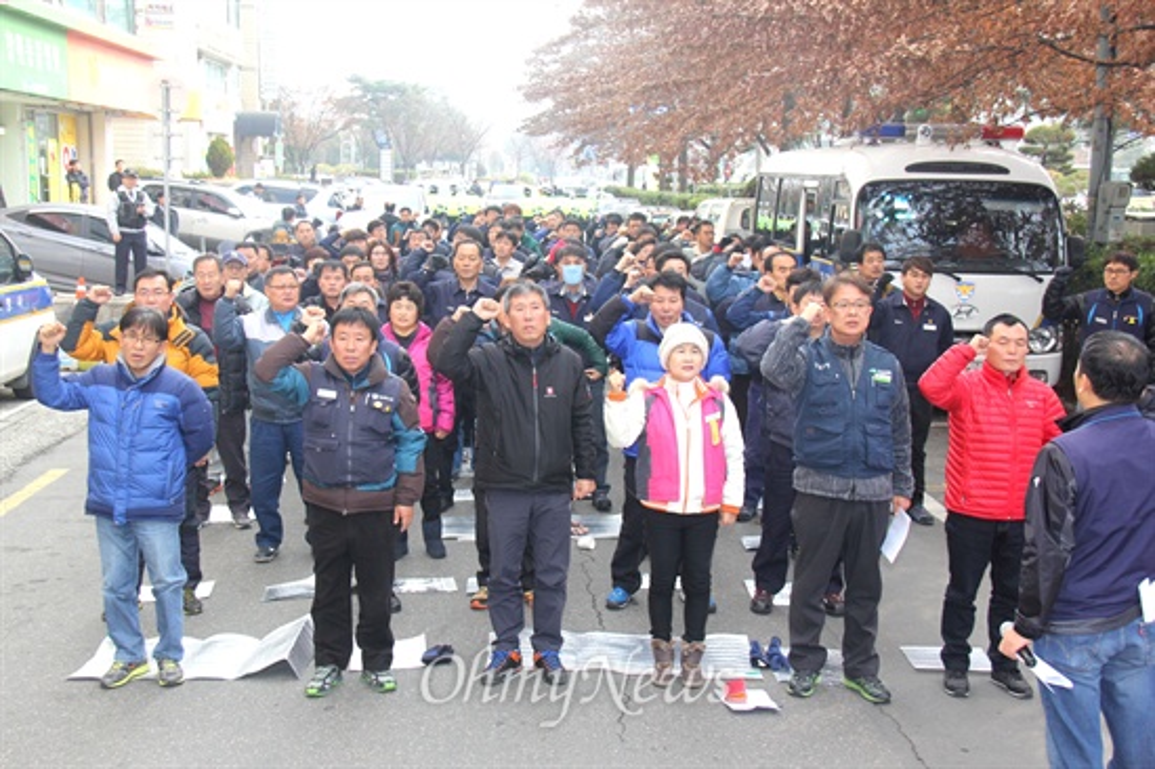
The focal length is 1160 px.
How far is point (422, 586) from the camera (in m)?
6.918
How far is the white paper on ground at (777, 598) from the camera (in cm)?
686.7
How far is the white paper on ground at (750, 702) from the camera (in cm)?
530.3
